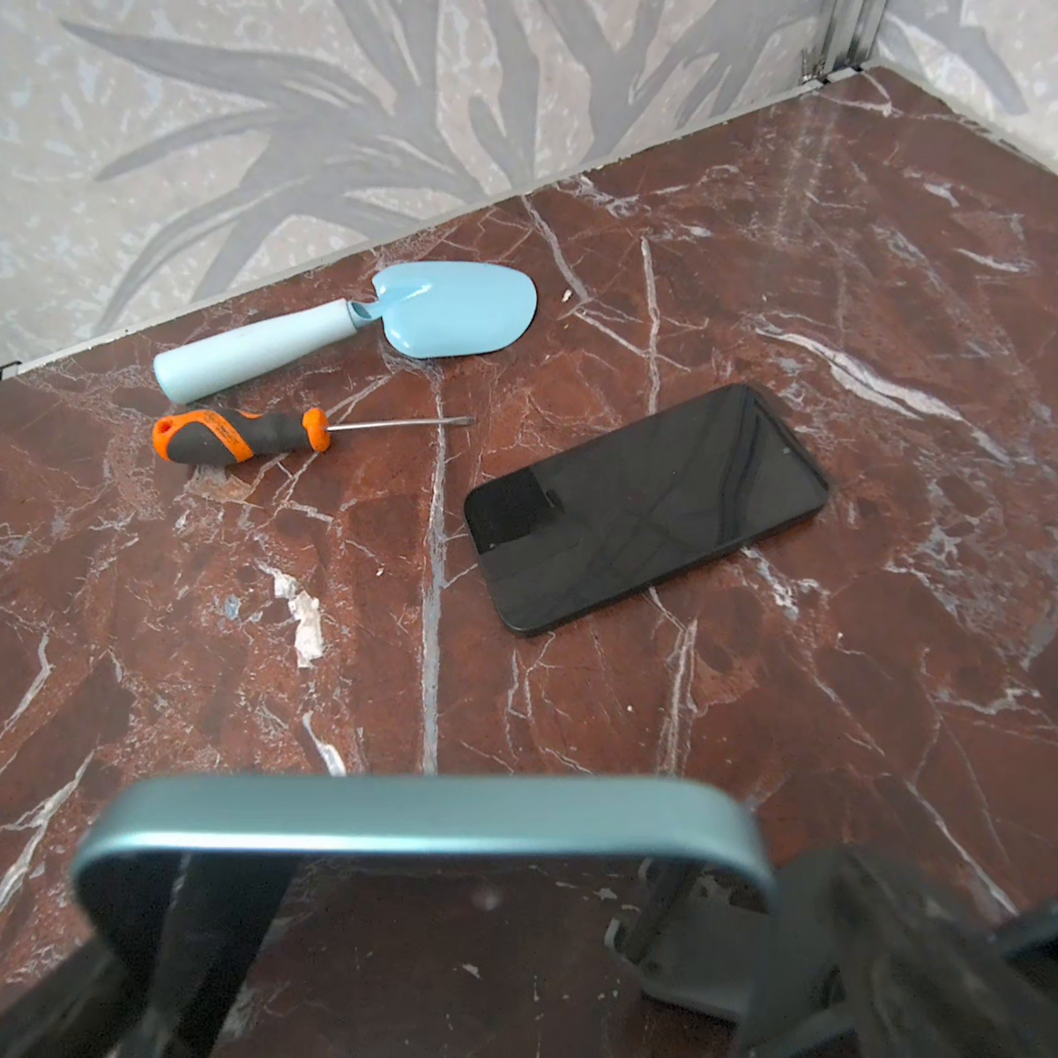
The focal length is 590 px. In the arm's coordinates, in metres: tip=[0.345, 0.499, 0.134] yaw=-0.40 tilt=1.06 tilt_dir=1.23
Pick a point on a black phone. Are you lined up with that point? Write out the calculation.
Black phone: pixel (646, 503)
Going straight down, the gripper lands at: (527, 872)
Error right in the image: about 0.040 m
Error up in the image: about 0.141 m
Image right, in the arm's axes = (cos(yaw), sin(yaw)) = (cos(-0.40), sin(-0.40)) = (0.921, -0.389)
Image up, in the arm's axes = (-sin(yaw), cos(yaw)) = (0.389, 0.921)
Move = error right * image right + error up * image up = 0.040 * (0.921, -0.389) + 0.141 * (0.389, 0.921) = (0.092, 0.114) m
Target = tip + move = (0.345, 0.499) + (0.092, 0.114) = (0.437, 0.613) m
Length of the move = sqrt(0.092^2 + 0.114^2) = 0.146 m
Lined up (within 0.02 m)? 0.146 >= 0.02, so no
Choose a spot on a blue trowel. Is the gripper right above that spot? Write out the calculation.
Blue trowel: pixel (458, 306)
Going straight down, the gripper lands at: (527, 872)
Error right in the image: about -0.047 m
Error up in the image: about 0.259 m
Image right, in the arm's axes = (cos(yaw), sin(yaw)) = (cos(-0.40), sin(-0.40)) = (0.921, -0.389)
Image up, in the arm's axes = (-sin(yaw), cos(yaw)) = (0.389, 0.921)
Move = error right * image right + error up * image up = -0.047 * (0.921, -0.389) + 0.259 * (0.389, 0.921) = (0.057, 0.257) m
Target = tip + move = (0.345, 0.499) + (0.057, 0.257) = (0.402, 0.756) m
Length of the move = sqrt(0.057^2 + 0.257^2) = 0.263 m
Lined up (within 0.02 m)? 0.263 >= 0.02, so no
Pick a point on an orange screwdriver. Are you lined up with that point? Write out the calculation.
Orange screwdriver: pixel (236, 435)
Going straight down, the gripper lands at: (527, 872)
Error right in the image: about -0.145 m
Error up in the image: about 0.180 m
Image right, in the arm's axes = (cos(yaw), sin(yaw)) = (cos(-0.40), sin(-0.40)) = (0.921, -0.389)
Image up, in the arm's axes = (-sin(yaw), cos(yaw)) = (0.389, 0.921)
Move = error right * image right + error up * image up = -0.145 * (0.921, -0.389) + 0.180 * (0.389, 0.921) = (-0.064, 0.222) m
Target = tip + move = (0.345, 0.499) + (-0.064, 0.222) = (0.281, 0.721) m
Length of the move = sqrt((-0.064)^2 + 0.222^2) = 0.231 m
Lined up (within 0.02 m)? 0.231 >= 0.02, so no
